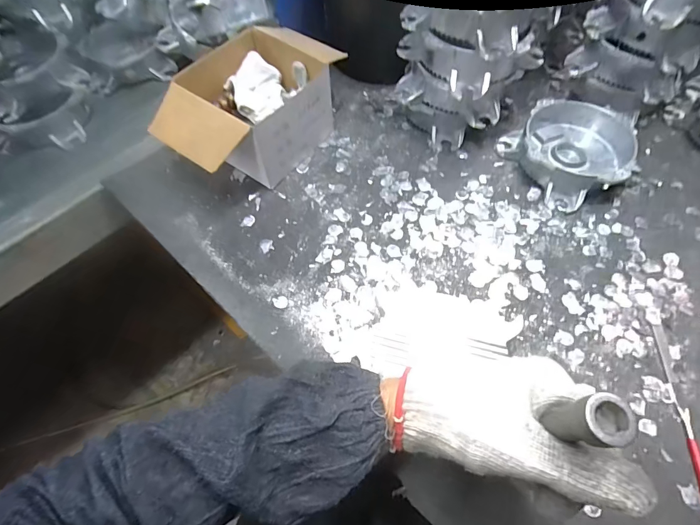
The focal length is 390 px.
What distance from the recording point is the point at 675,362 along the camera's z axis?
1.237ft

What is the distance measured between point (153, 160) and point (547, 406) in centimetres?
53.4

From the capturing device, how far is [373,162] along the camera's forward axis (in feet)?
1.701

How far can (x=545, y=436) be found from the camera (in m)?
0.215

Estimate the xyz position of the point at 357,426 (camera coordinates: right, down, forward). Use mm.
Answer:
(5, 104, 250)

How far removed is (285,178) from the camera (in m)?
0.510

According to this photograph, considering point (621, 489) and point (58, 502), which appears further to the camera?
point (58, 502)

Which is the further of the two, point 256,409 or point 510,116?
point 510,116

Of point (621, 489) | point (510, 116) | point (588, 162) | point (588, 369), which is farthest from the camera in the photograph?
point (510, 116)

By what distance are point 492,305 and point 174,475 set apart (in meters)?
0.322

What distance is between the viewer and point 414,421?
25.6cm

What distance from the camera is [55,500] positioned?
0.223m

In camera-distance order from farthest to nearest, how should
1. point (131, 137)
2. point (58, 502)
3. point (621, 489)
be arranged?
point (131, 137), point (58, 502), point (621, 489)

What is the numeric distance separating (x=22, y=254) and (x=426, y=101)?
0.569 metres

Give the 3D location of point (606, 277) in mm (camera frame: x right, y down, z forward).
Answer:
(277, 16, 425)

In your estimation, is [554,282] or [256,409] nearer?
[256,409]

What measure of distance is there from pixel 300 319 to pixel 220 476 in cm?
19.4

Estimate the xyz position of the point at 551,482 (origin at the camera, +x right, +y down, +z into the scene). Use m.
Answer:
(0.106, 0.116, 0.207)

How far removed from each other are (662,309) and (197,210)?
0.531 meters

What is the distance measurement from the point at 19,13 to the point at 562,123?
0.782 metres

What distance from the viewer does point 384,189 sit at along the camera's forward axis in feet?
1.623

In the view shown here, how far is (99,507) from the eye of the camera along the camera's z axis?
221mm

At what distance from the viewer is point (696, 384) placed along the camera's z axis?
36.5 cm
